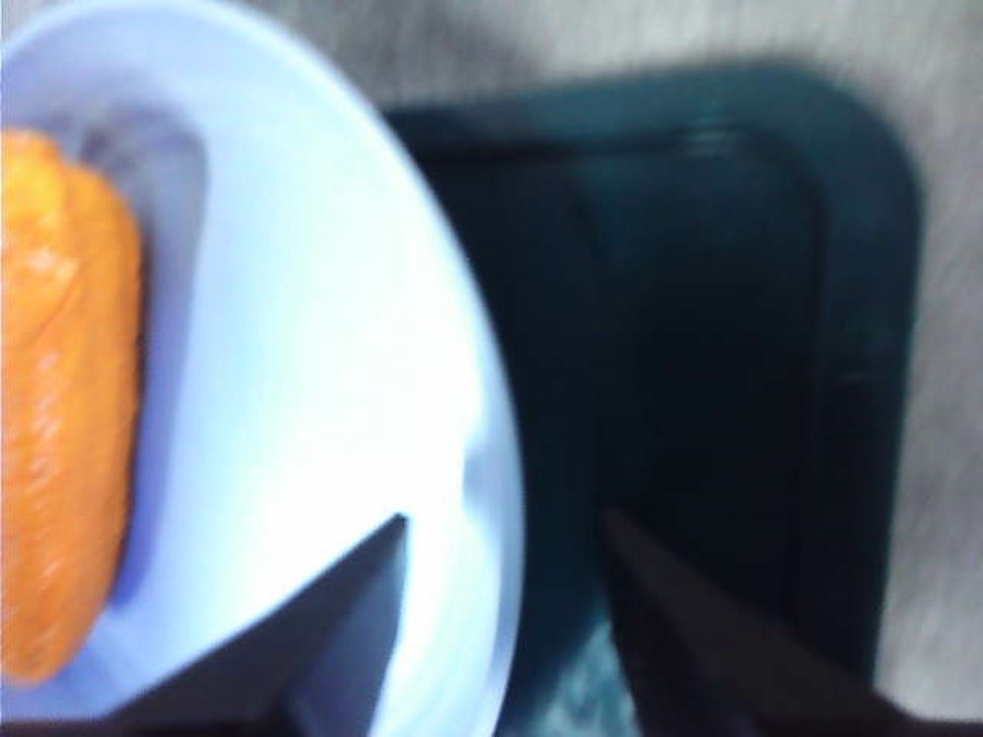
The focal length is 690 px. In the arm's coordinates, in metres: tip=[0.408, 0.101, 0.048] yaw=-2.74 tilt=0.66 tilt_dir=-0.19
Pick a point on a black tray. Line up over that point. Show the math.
Black tray: at (722, 307)
Spot straight below the gripper: (541, 519)
Offset right in the picture ≈ 0.033 m
Offset up in the picture ≈ 0.039 m
Picture right, in the arm's axes = (cos(yaw), sin(yaw)) = (cos(-2.74), sin(-2.74)) = (-0.920, -0.391)
Picture up, in the arm's axes = (-sin(yaw), cos(yaw)) = (0.391, -0.920)
Move = offset right × picture right + offset up × picture up = 0.033 × (-0.920, -0.391) + 0.039 × (0.391, -0.920) = (-0.015, -0.049) m
Target = tip + move = (0.408, 0.101) + (-0.015, -0.049) = (0.393, 0.052) m
Distance to move = √((-0.015)² + (-0.049)²) = 0.051 m
Lined up before the move (within 0.02 m)? 0.051 ≥ 0.02, so no
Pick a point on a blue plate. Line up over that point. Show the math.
Blue plate: at (309, 353)
Spot straight below the gripper: (541, 519)
Offset right in the picture ≈ -0.055 m
Offset up in the picture ≈ 0.031 m
Picture right, in the arm's axes = (cos(yaw), sin(yaw)) = (cos(-2.74), sin(-2.74)) = (-0.920, -0.391)
Picture up, in the arm's axes = (-sin(yaw), cos(yaw)) = (0.391, -0.920)
Move = offset right × picture right + offset up × picture up = -0.055 × (-0.920, -0.391) + 0.031 × (0.391, -0.920) = (0.063, -0.007) m
Target = tip + move = (0.408, 0.101) + (0.063, -0.007) = (0.471, 0.094) m
Distance to move = √(0.063² + (-0.007)²) = 0.063 m
Lined up before the move (within 0.02 m)? 0.063 ≥ 0.02, so no
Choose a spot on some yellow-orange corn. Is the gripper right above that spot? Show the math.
Yellow-orange corn: at (62, 399)
Spot straight below the gripper: (541, 519)
Offset right in the picture ≈ -0.101 m
Offset up in the picture ≈ 0.020 m
Picture right, in the arm's axes = (cos(yaw), sin(yaw)) = (cos(-2.74), sin(-2.74)) = (-0.920, -0.391)
Picture up, in the arm's axes = (-sin(yaw), cos(yaw)) = (0.391, -0.920)
Move = offset right × picture right + offset up × picture up = -0.101 × (-0.920, -0.391) + 0.020 × (0.391, -0.920) = (0.101, 0.021) m
Target = tip + move = (0.408, 0.101) + (0.101, 0.021) = (0.509, 0.122) m
Distance to move = √(0.101² + 0.021²) = 0.103 m
Lined up (within 0.02 m)? 0.103 ≥ 0.02, so no
